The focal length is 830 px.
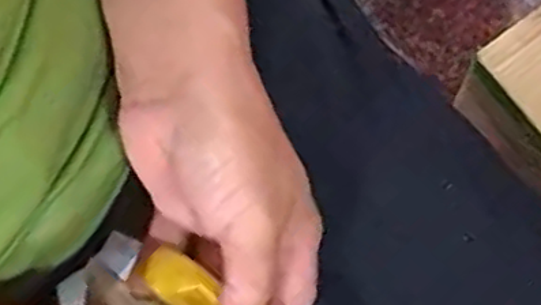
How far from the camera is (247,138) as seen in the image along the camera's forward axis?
299 mm

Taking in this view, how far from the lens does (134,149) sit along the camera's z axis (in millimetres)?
326

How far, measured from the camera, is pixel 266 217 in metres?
0.304

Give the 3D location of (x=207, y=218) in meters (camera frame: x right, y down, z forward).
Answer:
(-0.023, 0.025, 0.308)

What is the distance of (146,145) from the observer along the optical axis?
0.317 metres

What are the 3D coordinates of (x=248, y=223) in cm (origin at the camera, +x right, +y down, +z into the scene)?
(-0.8, 2.6, 30.5)

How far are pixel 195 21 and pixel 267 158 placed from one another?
0.183 feet

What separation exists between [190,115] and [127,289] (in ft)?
0.337

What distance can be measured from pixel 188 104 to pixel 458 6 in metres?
0.603

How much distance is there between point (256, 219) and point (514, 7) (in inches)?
24.30

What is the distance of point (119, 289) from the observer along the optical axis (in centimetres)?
36.5

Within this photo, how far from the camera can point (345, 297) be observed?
2.284ft

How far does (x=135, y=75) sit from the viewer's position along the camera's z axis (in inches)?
12.30

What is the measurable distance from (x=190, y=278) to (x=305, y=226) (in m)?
0.056

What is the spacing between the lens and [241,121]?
29.9 cm

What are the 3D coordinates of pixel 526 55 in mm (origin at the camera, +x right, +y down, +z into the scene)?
(208, -79, 658)

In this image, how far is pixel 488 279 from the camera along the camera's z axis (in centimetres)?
67.0
